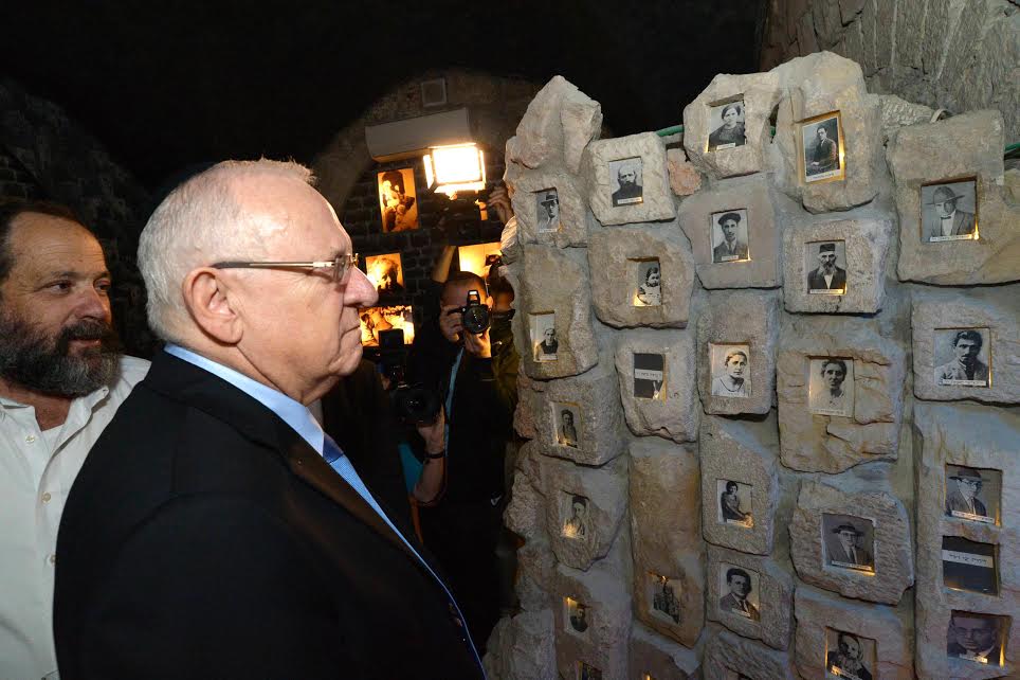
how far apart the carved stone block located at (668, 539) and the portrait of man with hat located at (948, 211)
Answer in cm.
Roughly 65.5 centimetres.
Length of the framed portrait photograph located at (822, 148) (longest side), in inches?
It's about 3.6 inches long.
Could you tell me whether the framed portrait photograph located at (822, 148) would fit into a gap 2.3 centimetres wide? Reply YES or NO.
NO
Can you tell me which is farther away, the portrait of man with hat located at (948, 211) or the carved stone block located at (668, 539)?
I think the carved stone block.
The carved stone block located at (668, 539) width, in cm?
Roughly 11.6 centimetres.
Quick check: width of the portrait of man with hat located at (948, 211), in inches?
2.9 inches wide.
